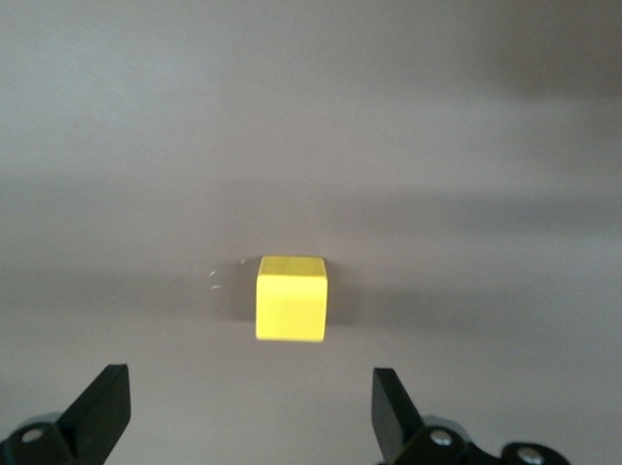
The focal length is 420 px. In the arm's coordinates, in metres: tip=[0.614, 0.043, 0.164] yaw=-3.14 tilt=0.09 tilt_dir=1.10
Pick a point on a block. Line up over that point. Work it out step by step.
Block: at (291, 299)
Spot straight below the gripper: (271, 278)
Offset right in the picture ≈ 0.014 m
Offset up in the picture ≈ -0.014 m
Picture right, in the arm's axes = (cos(yaw), sin(yaw)) = (cos(-3.14), sin(-3.14)) = (-1.000, -0.002)
Picture up, in the arm's axes = (-sin(yaw), cos(yaw)) = (0.002, -1.000)
Move = offset right × picture right + offset up × picture up = 0.014 × (-1.000, -0.002) + (-0.014) × (0.002, -1.000) = (-0.014, 0.014) m
Goal = tip + move = (0.614, 0.043) + (-0.014, 0.014) = (0.600, 0.057) m
Length of the move = √((-0.014)² + 0.014²) = 0.01980 m
Lined up before the move (within 0.02 m)? 0.01980 < 0.02, so yes
